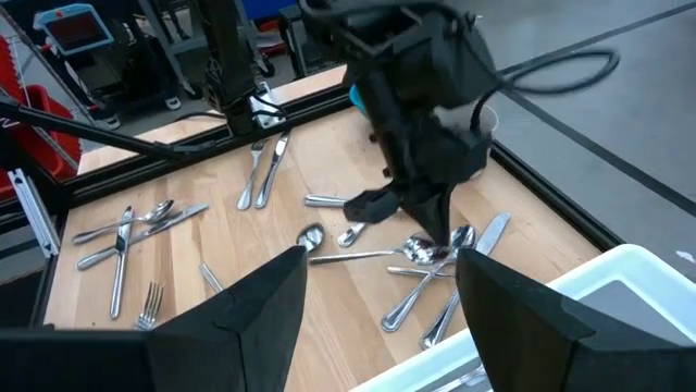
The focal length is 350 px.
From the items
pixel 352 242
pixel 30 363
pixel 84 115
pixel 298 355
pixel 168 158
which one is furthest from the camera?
pixel 84 115

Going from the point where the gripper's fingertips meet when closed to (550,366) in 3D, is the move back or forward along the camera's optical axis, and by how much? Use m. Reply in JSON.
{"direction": "back", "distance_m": 0.044}

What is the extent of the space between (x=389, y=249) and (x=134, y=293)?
0.376 metres

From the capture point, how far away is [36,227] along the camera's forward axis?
0.578 m

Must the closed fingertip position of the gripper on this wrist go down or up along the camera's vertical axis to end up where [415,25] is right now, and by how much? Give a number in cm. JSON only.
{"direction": "up", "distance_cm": 16.0}

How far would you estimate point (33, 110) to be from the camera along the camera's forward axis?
0.542m

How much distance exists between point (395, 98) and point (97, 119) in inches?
111.93

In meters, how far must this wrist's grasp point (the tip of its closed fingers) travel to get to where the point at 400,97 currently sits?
0.249

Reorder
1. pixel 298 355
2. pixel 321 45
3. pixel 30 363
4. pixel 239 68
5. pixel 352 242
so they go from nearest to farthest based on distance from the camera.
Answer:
1. pixel 30 363
2. pixel 321 45
3. pixel 298 355
4. pixel 352 242
5. pixel 239 68

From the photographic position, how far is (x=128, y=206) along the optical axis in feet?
2.074

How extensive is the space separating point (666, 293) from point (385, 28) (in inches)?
16.08

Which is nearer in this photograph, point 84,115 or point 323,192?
point 323,192

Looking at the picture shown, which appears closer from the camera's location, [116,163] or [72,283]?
[72,283]

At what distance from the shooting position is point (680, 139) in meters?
1.739

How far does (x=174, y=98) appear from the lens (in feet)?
8.628

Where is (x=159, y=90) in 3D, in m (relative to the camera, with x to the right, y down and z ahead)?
(-1.438, -0.813, 2.643)

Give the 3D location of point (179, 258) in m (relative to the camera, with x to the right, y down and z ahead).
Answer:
(-0.261, 0.092, 0.540)

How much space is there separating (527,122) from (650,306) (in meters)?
1.839

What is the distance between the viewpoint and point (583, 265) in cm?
40.3

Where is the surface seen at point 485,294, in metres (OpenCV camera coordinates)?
(0.034, 0.024, 0.088)

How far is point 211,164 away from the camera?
2.258ft

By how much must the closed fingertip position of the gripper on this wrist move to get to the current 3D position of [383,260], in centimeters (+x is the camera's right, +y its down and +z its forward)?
(3.6, 6.7, 37.8)

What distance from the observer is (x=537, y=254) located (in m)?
0.459

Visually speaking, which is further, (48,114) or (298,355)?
(48,114)

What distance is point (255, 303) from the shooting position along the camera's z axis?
2.61 inches

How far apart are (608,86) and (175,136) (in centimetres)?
244.0

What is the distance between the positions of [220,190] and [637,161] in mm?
1934
